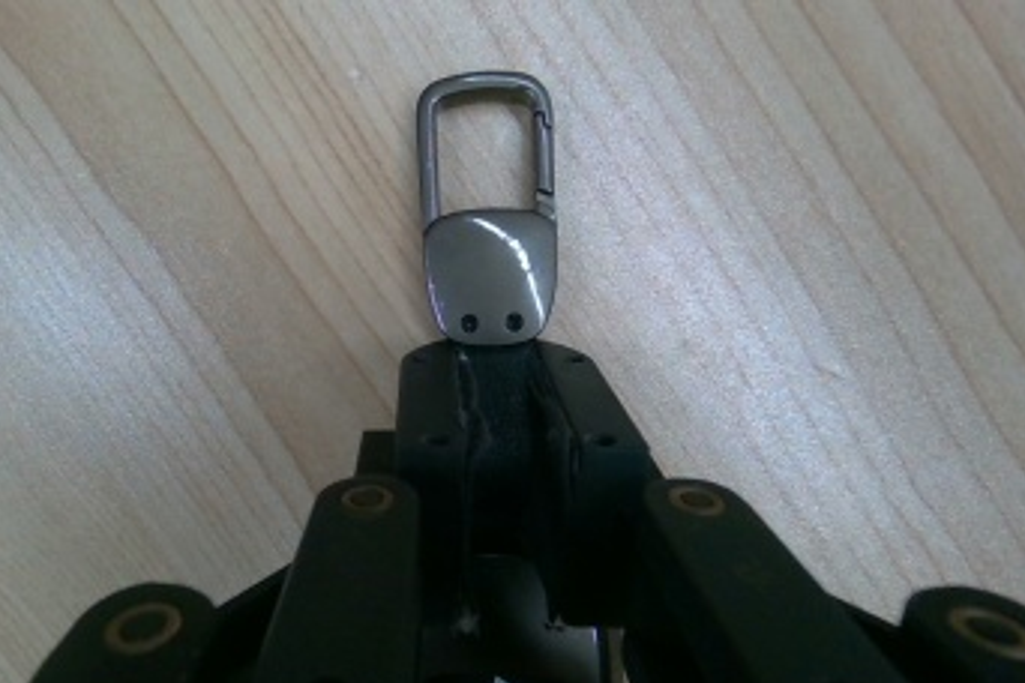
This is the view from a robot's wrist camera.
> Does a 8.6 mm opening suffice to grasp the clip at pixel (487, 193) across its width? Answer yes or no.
No
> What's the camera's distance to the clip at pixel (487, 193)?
4.2 in
